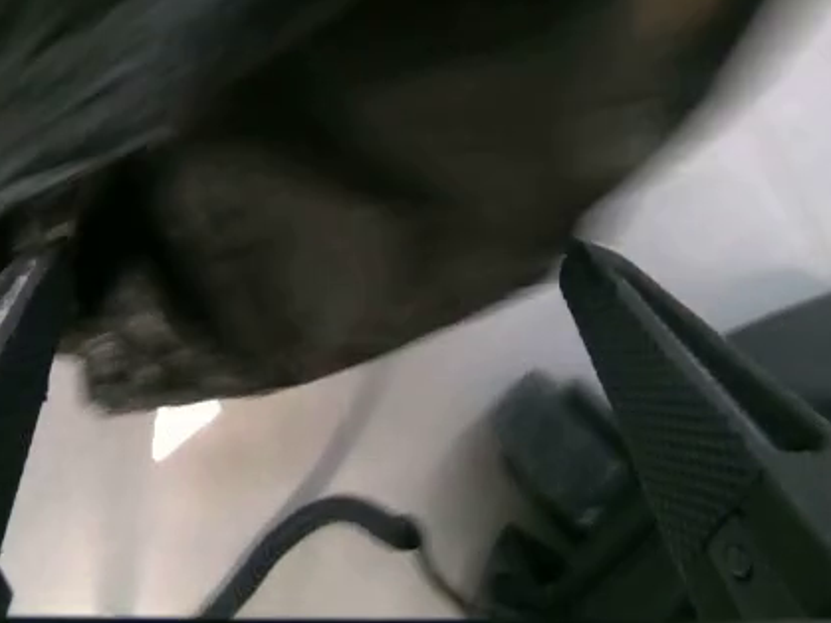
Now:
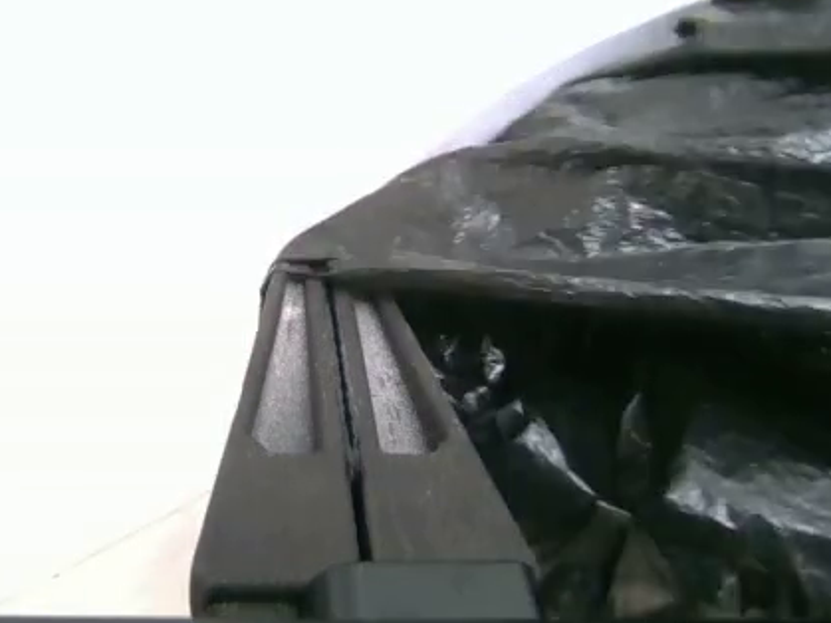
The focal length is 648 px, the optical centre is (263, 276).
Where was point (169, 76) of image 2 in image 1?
out of view
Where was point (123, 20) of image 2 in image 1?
out of view
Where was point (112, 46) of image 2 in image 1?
out of view
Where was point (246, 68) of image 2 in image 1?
out of view
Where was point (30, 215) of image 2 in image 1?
out of view
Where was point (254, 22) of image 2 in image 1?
out of view
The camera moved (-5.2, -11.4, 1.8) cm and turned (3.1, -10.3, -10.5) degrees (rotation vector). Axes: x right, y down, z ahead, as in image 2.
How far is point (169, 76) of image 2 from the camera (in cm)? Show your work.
Same point in image 1: out of view, so can't triangulate
Depth by eye ≈ 41.2 cm
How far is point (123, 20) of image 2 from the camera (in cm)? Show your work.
Same point in image 1: out of view, so can't triangulate
Depth by eye ≈ 40.7 cm
